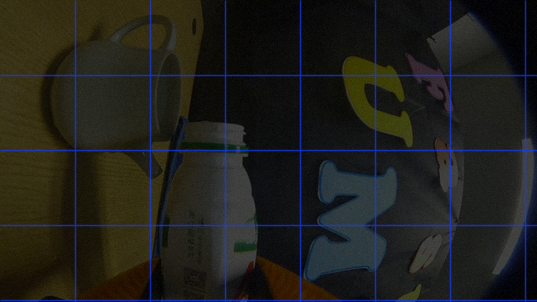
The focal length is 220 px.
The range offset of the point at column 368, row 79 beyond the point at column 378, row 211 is 97mm.
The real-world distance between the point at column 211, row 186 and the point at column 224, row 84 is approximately 539mm.
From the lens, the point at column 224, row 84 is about 573mm away.
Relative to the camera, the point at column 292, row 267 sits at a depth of 481mm.
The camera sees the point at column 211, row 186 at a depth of 95mm.
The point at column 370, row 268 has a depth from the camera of 524mm.
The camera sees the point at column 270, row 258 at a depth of 479mm.
